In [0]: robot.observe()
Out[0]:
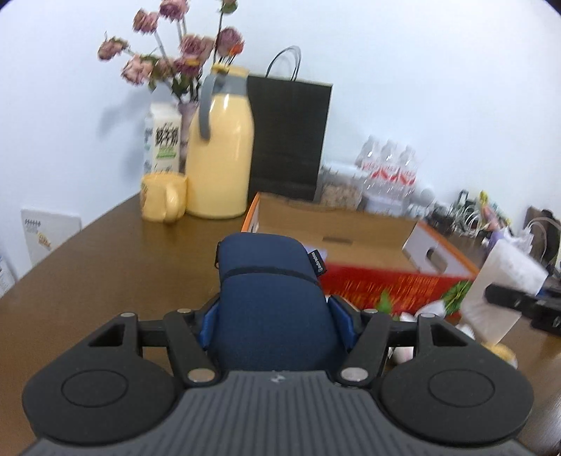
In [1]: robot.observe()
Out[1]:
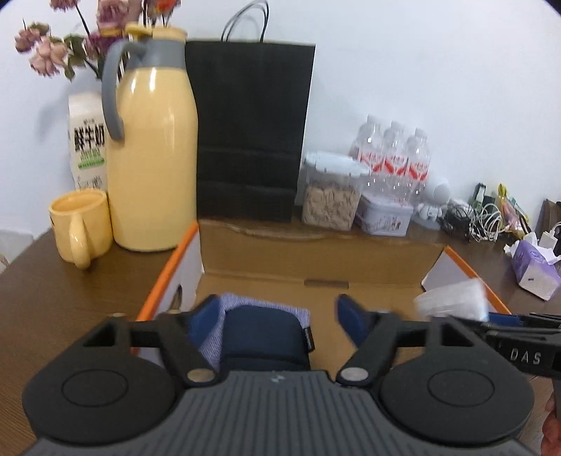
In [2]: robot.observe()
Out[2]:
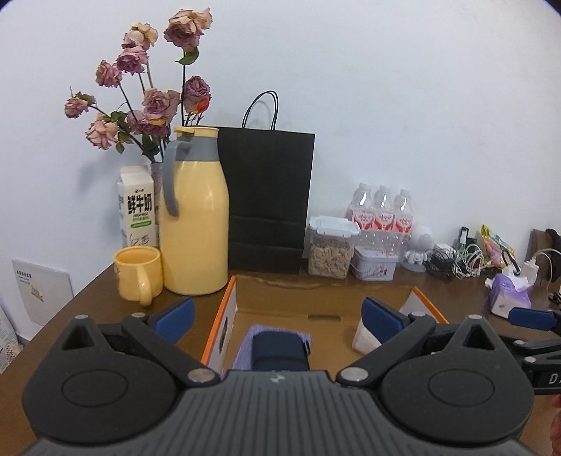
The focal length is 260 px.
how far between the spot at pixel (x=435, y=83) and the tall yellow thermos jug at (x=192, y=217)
774 mm
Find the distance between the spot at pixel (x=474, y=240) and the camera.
685 mm
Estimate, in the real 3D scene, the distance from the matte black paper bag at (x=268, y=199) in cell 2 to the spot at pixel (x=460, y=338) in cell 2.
526 mm
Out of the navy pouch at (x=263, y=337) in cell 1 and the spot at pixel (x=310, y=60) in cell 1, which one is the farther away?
the spot at pixel (x=310, y=60) in cell 1
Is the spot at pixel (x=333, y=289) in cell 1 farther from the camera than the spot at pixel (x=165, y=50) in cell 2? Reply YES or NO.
NO
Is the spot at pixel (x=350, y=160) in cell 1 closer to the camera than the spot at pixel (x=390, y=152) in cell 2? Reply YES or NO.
YES
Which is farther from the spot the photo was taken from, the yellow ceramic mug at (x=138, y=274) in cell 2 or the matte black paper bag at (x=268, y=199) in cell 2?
the matte black paper bag
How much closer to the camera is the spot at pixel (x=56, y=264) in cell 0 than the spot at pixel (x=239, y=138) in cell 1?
144 mm
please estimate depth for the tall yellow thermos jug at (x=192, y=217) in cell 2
435 mm
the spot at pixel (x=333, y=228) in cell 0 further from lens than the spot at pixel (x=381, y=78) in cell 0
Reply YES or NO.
NO
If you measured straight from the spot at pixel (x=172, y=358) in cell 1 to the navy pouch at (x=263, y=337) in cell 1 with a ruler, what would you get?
137 mm
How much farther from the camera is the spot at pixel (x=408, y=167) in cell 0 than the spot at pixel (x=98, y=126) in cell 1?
368 mm
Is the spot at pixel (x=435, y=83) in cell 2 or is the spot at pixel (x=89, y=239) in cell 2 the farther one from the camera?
the spot at pixel (x=89, y=239) in cell 2
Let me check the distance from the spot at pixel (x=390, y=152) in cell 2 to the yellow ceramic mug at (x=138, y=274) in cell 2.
670 mm
